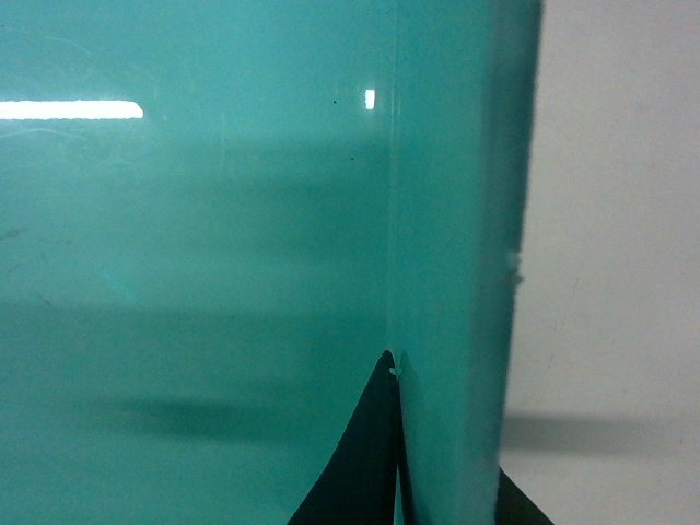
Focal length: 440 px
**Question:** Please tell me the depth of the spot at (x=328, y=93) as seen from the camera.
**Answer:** Approximately 0.121 metres.

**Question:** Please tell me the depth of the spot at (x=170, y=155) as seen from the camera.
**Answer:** Approximately 0.136 metres.

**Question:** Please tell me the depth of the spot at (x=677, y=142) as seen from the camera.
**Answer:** Approximately 0.119 metres.

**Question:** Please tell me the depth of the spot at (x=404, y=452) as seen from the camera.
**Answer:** Approximately 0.084 metres.

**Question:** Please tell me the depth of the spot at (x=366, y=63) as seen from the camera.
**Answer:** Approximately 0.118 metres.

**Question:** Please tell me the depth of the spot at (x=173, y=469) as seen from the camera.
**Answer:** Approximately 0.162 metres.

